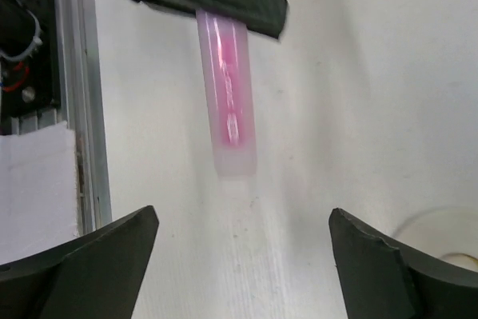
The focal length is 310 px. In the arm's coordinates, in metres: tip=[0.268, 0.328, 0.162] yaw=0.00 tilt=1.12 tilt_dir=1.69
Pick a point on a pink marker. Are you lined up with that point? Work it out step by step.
Pink marker: at (222, 36)
Spot straight below the gripper: (287, 233)
Gap right in the picture ≈ -0.005 m
Gap up in the picture ≈ 0.081 m
Picture right, in the arm's axes = (cos(yaw), sin(yaw)) = (cos(0.00), sin(0.00)) = (1.000, 0.000)
Picture up, in the arm's axes = (-sin(yaw), cos(yaw)) = (0.000, 1.000)
Move = gap right × picture right + gap up × picture up = -0.005 × (1.000, 0.000) + 0.081 × (0.000, 1.000) = (-0.005, 0.081) m
New position = tip + move = (0.268, 0.328) + (-0.005, 0.081) = (0.263, 0.409) m
Distance to move = √((-0.005)² + 0.081²) = 0.081 m
Lined up (within 0.02 m)? 0.081 ≥ 0.02, so no
